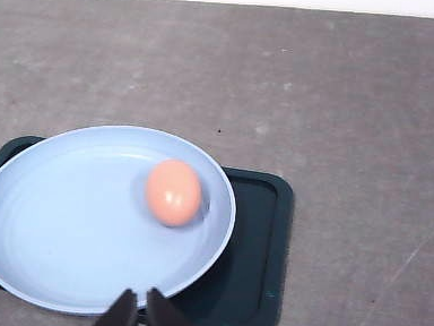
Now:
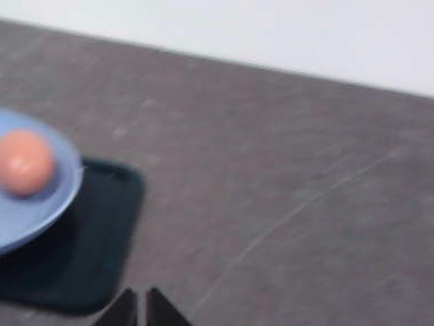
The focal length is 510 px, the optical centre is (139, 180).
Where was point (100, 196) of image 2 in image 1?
[251, 212]
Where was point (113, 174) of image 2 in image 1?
[261, 185]
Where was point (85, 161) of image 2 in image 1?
[231, 177]
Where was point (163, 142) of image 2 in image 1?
[307, 137]
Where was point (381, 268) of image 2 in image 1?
out of view
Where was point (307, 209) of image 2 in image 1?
out of view
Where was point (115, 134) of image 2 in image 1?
[258, 132]
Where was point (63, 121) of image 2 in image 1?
[206, 122]
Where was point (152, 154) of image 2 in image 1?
[296, 154]
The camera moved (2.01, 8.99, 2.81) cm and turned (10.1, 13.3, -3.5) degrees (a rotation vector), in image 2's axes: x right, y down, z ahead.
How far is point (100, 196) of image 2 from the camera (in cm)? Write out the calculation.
Same point in image 1: (251, 212)
Lens distortion: small
With the camera's turn undone = (251, 212) rotated by (-10.1, -13.3, 3.5) degrees = (127, 306)
Disparity in y = 306 - 196 = 110 px
Pixels from centre = 306 - 180 = 126 px
Depth = (focal length · move down - pixels from centre · move ahead) / disparity = (510 · 8.99 - 126 · 2.81) / 110 = (4584.9 - 354.06) / 110 = 4230.84 / 110 = 38.5 cm
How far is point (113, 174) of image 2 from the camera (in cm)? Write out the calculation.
Same point in image 1: (261, 185)
Lens distortion: small
With the camera's turn undone = (261, 185) rotated by (-10.1, -13.3, 3.5) degrees = (138, 279)
Disparity in y = 279 - 174 = 105 px
Pixels from centre = 279 - 180 = 99 px
Depth = (focal length · move down - pixels from centre · move ahead) / disparity = (510 · 8.99 - 99 · 2.81) / 105 = (4584.9 - 278.19) / 105 = 4306.71 / 105 = 41.0 cm
